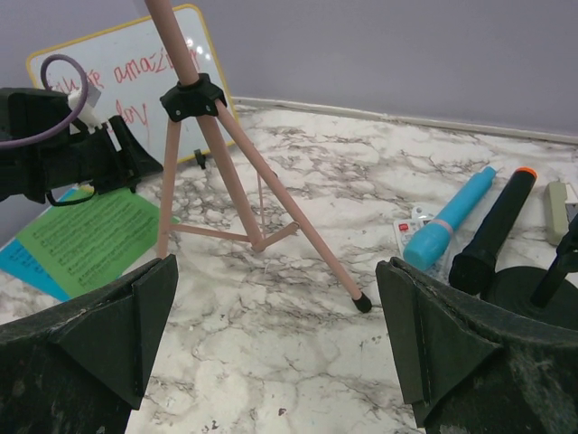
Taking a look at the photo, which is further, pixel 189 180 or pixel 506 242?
pixel 189 180

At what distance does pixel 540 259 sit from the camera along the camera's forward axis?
1.516ft

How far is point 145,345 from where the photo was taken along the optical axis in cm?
11.9

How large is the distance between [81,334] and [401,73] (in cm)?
71.6

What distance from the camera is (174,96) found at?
332mm

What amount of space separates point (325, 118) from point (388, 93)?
0.140 m

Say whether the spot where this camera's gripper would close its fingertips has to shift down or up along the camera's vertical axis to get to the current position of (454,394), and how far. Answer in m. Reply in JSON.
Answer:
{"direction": "down", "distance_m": 0.022}

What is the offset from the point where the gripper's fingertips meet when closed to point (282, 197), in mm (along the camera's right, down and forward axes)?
(-4, -43, 231)

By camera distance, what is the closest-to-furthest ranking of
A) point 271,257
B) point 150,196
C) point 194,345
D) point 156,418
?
point 156,418
point 194,345
point 271,257
point 150,196

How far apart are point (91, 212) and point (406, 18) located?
690mm

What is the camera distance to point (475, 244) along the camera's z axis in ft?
1.462

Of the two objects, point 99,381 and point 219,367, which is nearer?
point 99,381

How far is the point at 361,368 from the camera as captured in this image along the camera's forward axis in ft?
1.357

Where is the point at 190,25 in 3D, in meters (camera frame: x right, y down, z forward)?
(-0.198, -0.376, 0.681)

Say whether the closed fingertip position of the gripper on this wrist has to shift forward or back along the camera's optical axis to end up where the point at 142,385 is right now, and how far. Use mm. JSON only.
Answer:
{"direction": "back", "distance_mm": 33}

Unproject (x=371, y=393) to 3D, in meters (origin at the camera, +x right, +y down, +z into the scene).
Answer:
(0.089, 0.195, 0.394)

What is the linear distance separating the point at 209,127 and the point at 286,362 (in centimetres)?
29.0

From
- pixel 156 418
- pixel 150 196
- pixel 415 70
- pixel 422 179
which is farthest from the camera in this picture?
pixel 150 196

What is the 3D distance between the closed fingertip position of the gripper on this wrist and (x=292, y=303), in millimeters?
351

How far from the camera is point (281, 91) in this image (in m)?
0.846

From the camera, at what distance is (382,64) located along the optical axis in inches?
26.81

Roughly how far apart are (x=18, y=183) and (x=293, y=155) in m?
0.447

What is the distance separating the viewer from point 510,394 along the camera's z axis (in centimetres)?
6.3

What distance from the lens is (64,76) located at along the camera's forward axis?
673mm

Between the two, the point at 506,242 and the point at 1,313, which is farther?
the point at 1,313

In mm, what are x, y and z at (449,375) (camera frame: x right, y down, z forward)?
(38, 38, 86)

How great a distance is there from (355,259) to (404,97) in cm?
38.4
